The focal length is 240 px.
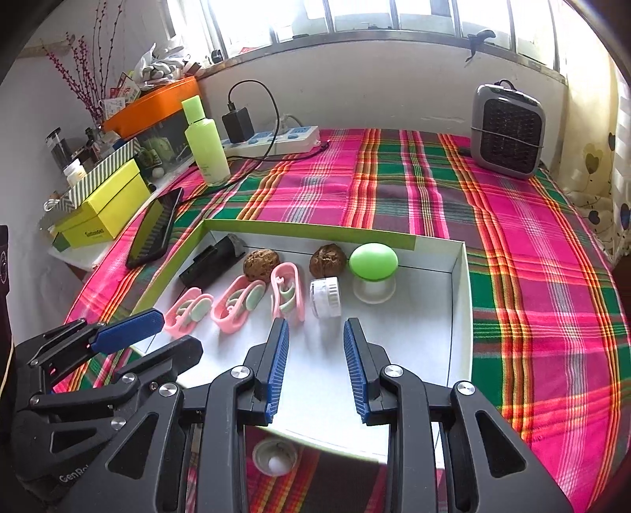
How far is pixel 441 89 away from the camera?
366 mm

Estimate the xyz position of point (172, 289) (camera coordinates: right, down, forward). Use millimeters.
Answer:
(-134, 23, 201)

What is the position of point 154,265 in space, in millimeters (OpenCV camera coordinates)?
(-201, 0, 258)

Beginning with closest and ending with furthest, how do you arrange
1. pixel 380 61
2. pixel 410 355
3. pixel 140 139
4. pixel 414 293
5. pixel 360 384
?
pixel 360 384
pixel 410 355
pixel 414 293
pixel 380 61
pixel 140 139

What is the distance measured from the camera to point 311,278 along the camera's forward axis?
0.651 ft

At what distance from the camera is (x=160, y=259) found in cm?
26.4

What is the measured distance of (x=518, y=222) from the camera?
199 mm

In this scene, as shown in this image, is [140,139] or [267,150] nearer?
[267,150]

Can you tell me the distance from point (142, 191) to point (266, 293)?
426 mm

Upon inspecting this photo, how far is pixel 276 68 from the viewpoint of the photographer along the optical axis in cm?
43.0

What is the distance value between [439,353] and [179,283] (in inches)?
9.02

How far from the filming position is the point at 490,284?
0.163 meters

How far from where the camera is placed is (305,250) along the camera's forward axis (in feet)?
0.698

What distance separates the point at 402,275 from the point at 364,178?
159 millimetres

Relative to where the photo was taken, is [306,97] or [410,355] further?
[306,97]

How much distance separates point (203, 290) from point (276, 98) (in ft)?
1.693

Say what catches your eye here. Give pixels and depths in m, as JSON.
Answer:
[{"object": "small white jar", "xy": [325, 296], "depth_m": 0.157}, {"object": "green-capped jar", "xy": [374, 261], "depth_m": 0.160}]

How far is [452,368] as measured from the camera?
0.125 meters
